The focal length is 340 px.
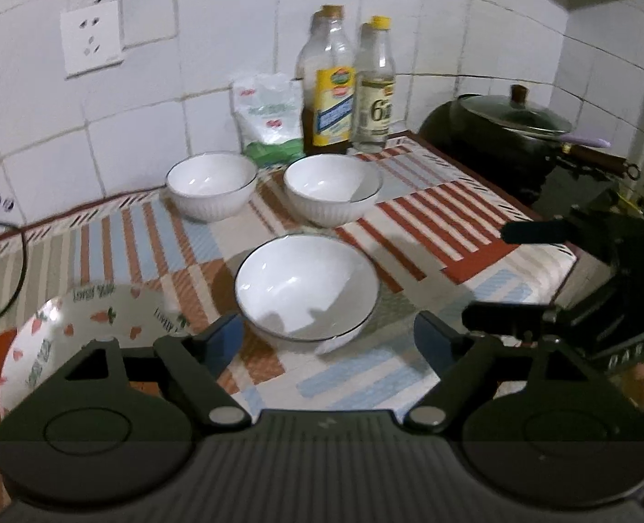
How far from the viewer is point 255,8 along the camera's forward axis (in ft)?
1.276

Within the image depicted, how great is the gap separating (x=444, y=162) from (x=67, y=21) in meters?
0.662

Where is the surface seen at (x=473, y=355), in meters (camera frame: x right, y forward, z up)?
(0.041, 0.085, -0.027)

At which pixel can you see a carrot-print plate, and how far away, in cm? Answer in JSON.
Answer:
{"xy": [91, 319], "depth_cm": 26.8}

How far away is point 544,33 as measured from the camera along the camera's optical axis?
28.05 inches

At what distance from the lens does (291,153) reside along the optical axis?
1.718ft

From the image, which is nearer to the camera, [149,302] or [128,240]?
[149,302]

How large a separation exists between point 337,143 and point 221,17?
0.924 feet

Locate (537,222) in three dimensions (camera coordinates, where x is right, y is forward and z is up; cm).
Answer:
(16.1, 21.9, 2.6)

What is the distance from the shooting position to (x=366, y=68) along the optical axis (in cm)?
50.7

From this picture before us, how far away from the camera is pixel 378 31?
469 millimetres

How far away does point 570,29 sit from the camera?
734 millimetres

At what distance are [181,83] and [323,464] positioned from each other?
1.661 feet

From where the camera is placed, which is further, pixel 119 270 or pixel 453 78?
pixel 453 78

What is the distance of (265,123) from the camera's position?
0.494 metres

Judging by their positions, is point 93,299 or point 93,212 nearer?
point 93,299

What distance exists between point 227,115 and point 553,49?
1088 millimetres

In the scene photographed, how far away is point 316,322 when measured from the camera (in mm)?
319

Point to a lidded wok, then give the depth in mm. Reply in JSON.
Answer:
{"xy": [504, 132], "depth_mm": 519}
